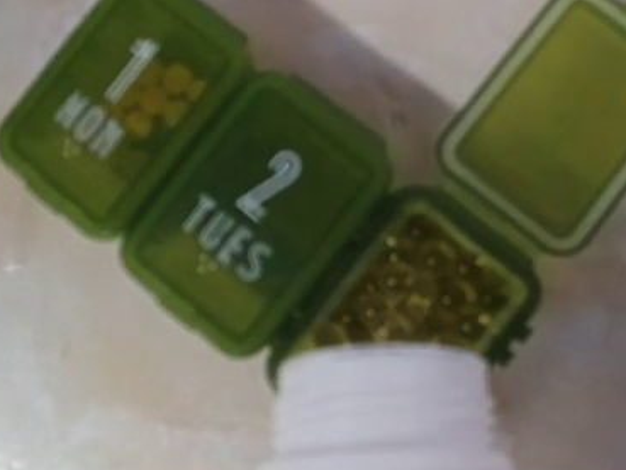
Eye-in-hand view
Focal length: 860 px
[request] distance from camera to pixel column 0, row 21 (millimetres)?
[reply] 171 millimetres
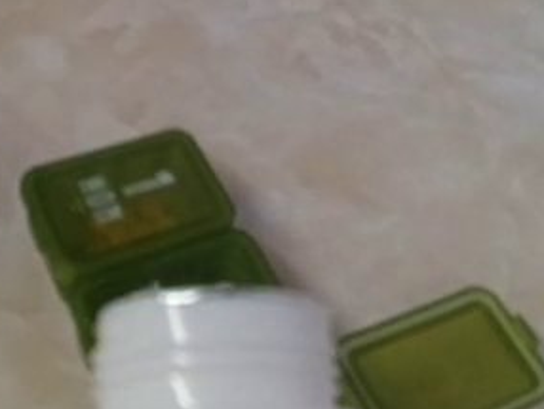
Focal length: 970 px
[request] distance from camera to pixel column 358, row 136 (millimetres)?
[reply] 256 millimetres
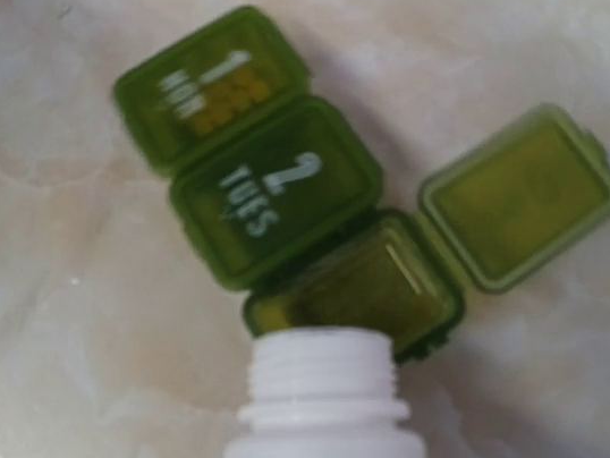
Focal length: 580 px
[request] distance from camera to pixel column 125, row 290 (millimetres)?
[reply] 138 millimetres
